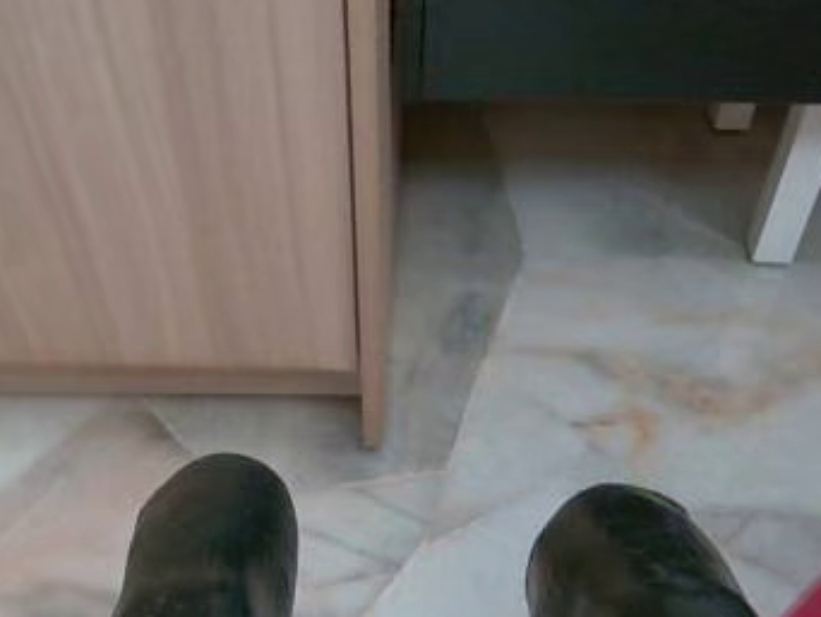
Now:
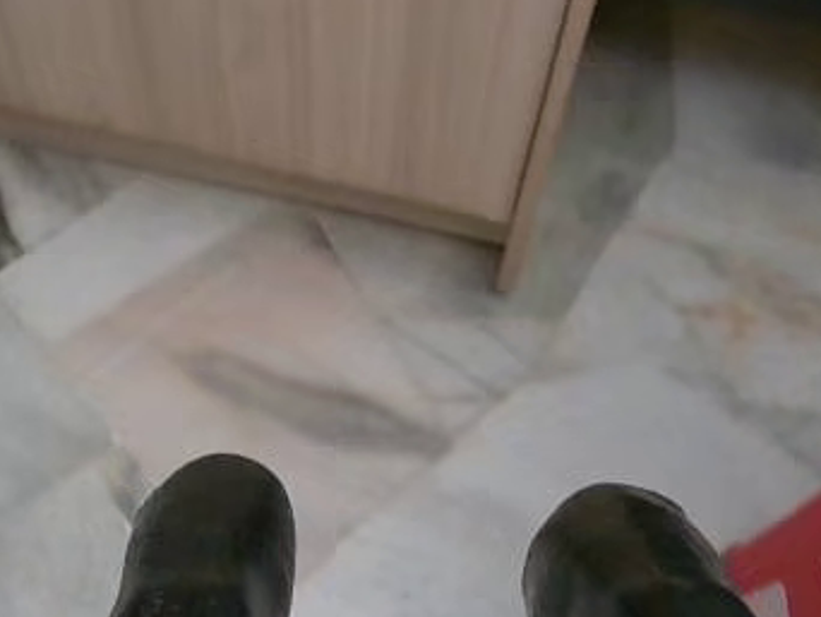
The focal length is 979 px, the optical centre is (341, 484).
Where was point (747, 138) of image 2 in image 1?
[600, 235]
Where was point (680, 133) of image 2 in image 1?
[529, 244]
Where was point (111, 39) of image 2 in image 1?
out of view
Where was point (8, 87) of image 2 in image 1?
out of view
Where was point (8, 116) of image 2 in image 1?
out of view
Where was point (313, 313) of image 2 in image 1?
hidden
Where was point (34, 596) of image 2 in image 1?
out of view
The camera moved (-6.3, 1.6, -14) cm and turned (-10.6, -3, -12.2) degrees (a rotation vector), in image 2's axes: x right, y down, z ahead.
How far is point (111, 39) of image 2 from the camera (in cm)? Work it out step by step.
Match in image 1: out of view, so can't triangulate
Estimated depth ~ 79.7 cm
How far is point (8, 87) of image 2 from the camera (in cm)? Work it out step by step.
Match in image 1: out of view, so can't triangulate
Estimated depth ~ 87.3 cm
